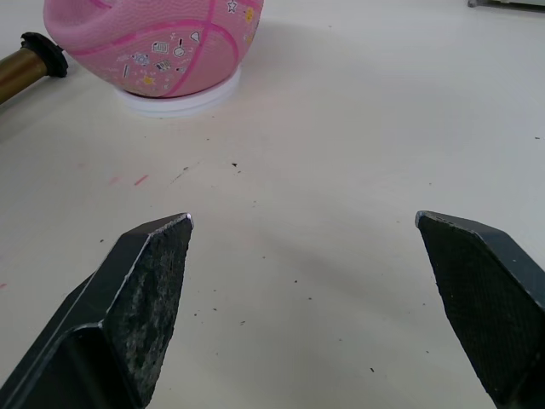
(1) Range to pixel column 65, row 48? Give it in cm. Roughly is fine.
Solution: 23 centimeters
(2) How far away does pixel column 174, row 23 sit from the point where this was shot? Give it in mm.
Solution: 211 millimeters
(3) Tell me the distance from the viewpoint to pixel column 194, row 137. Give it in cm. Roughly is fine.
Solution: 26 centimeters
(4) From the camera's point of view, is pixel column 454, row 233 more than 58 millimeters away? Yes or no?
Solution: Yes
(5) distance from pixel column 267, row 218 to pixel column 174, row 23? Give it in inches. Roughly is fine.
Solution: 5 inches
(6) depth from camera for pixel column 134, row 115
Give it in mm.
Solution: 290 millimeters
